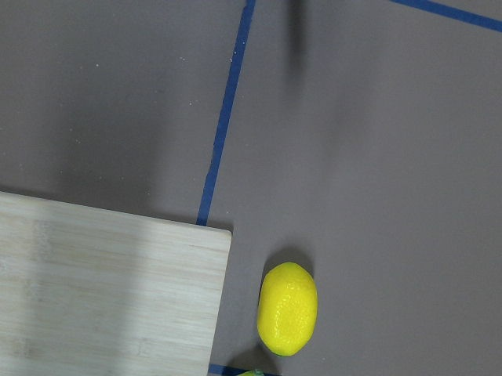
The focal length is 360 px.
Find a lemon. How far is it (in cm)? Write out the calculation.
Pixel: (288, 295)
Endpoints: (283, 355), (292, 262)
Apparent size = √((292 − 283)² + (355 − 262)²) = 93 px
Actual size ≈ 8.3 cm
Depth = focal length × actual size ÷ apparent size = 360 × 8.3 ÷ 93 = 32.1 cm
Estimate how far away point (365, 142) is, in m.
0.356
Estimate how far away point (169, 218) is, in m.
0.348
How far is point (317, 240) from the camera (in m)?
0.360
